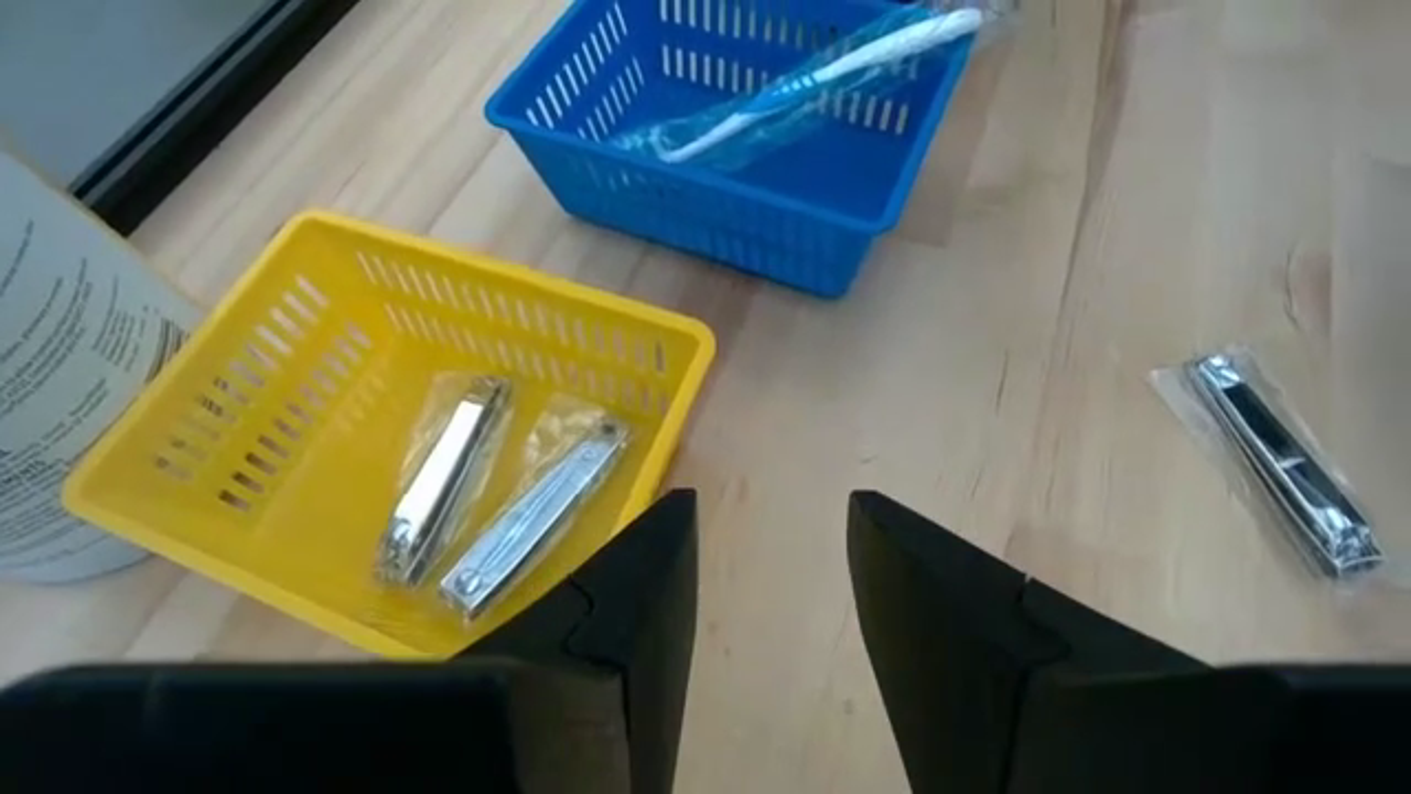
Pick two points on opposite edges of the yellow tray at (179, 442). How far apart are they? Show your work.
True span: about 11.5 cm
Edges: (300, 621), (470, 255)
Apparent span = sqrt((470 - 300)^2 + (621 - 255)^2) = 404 px
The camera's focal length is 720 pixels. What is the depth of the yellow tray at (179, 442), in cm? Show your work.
Depth = focal length * true span / apparent span = 720 * 11.5 / 404 = 20.5 cm
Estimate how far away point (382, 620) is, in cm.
22.0
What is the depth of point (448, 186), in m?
0.320
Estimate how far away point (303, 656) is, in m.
0.225
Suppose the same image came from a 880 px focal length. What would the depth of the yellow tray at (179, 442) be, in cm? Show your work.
Depth = focal length * true span / apparent span = 880 * 11.5 / 404 = 25.0 cm
